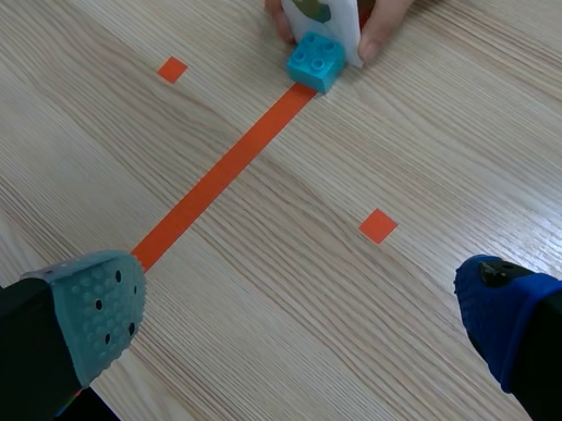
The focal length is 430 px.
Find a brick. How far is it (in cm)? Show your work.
Position in the image: (314, 60)
Edge pixels: (303, 84), (330, 38)
Span in pixels = sqrt((330 - 303)^2 + (84 - 38)^2) = 53 px
Physical span: about 3.9 cm
Depth = focal length * physical span / span in pixels = 430 * 3.9 / 53 = 31.6 cm
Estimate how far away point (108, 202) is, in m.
0.322
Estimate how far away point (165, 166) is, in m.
0.326
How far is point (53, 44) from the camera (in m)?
0.368
